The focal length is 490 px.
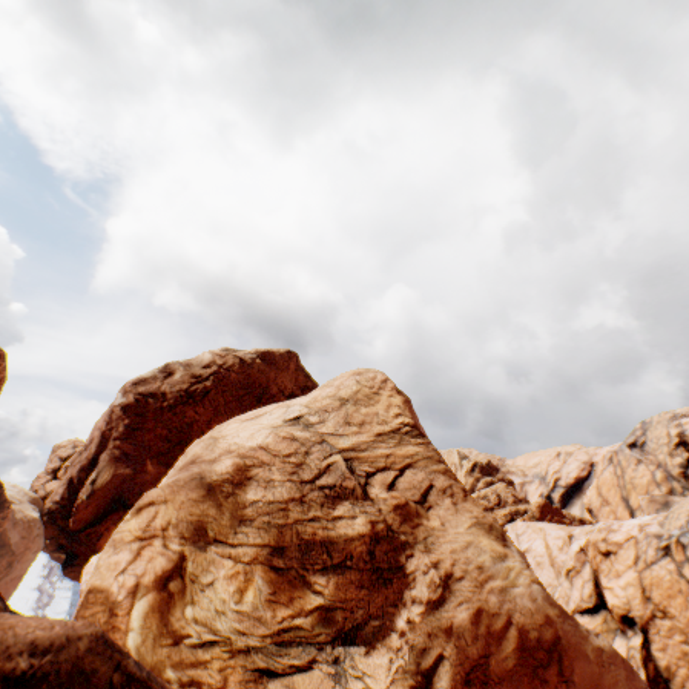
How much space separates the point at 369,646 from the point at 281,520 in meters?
6.86

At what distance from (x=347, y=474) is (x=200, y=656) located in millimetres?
11046

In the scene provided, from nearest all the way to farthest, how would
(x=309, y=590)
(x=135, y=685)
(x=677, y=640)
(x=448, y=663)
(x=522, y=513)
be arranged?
(x=135, y=685), (x=448, y=663), (x=309, y=590), (x=677, y=640), (x=522, y=513)

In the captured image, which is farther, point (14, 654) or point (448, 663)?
point (448, 663)

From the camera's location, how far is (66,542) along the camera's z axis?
157 ft

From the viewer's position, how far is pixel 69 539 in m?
47.0

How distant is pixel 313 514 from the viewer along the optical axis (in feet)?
88.6

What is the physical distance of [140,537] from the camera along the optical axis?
2686 centimetres

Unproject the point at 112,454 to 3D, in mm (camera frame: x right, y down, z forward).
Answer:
(-21377, 9993, 46454)

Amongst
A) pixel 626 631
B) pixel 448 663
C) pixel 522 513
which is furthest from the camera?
pixel 522 513

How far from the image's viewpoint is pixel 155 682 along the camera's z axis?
222 inches

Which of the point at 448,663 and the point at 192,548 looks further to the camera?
the point at 192,548

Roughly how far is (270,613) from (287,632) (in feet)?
3.74

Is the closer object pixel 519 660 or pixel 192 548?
pixel 519 660

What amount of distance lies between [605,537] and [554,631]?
88.0ft

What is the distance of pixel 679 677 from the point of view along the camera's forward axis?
38.6 meters

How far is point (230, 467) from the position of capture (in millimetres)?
28739

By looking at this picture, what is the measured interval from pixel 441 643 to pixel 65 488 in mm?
38393

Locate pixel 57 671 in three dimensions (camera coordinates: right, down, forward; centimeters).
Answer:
(-258, 290, 475)

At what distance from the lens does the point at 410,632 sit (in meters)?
24.4

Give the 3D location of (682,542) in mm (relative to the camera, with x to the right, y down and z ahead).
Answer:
(25986, 15043, 40263)

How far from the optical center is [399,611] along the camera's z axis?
82.1 ft

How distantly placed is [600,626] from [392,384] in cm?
2872
